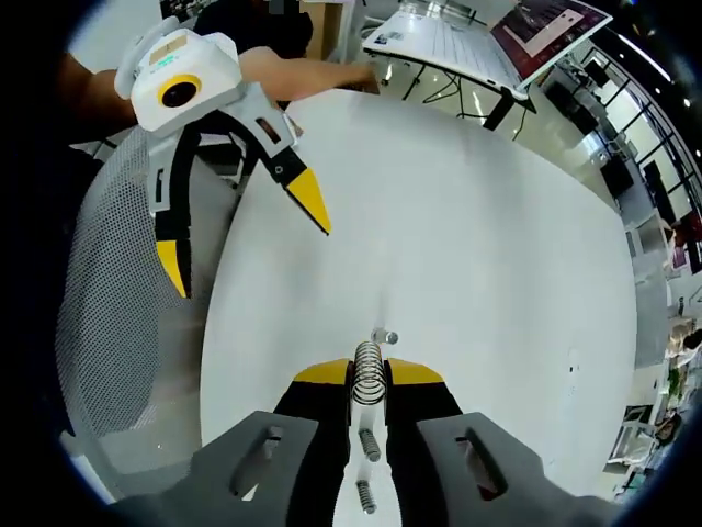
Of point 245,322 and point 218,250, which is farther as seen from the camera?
point 218,250

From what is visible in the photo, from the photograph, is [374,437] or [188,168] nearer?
[188,168]

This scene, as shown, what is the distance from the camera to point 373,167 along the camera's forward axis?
31.6cm

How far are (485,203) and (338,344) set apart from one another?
30.1 centimetres

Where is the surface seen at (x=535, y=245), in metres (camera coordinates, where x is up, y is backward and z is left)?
(0.026, -0.322, -0.305)

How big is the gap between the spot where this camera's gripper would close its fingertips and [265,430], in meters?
0.083

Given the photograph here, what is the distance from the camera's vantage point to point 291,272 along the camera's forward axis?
0.837ft

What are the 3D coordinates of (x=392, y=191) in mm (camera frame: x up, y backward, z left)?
(93, -307, -43)

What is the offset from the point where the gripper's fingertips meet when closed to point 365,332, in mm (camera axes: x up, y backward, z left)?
(-17, -121, -2)

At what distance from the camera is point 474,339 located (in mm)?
259

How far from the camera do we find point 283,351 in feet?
0.746

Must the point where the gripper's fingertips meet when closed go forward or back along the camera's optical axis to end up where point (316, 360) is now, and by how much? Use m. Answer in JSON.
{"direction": "forward", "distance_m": 0.104}

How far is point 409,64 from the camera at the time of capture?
1.763 metres

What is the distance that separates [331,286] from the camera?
10.11 inches

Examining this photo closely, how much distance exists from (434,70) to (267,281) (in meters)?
2.728

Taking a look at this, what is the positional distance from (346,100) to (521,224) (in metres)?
0.388

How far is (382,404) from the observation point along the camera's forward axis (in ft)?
0.729

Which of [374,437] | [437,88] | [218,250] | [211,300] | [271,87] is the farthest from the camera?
[437,88]

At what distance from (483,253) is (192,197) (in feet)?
1.265

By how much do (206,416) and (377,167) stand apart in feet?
1.329

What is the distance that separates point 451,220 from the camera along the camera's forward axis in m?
0.307

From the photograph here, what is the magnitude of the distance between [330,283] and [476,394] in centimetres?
23.5

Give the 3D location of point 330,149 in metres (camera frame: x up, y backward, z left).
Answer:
(0.163, -0.317, 0.044)

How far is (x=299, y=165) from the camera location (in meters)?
0.149

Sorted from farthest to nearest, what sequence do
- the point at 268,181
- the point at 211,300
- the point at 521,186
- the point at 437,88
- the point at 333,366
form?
the point at 437,88, the point at 521,186, the point at 268,181, the point at 211,300, the point at 333,366

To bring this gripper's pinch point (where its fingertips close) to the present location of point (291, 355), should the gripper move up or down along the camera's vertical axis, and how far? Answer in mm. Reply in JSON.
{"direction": "down", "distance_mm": 40}
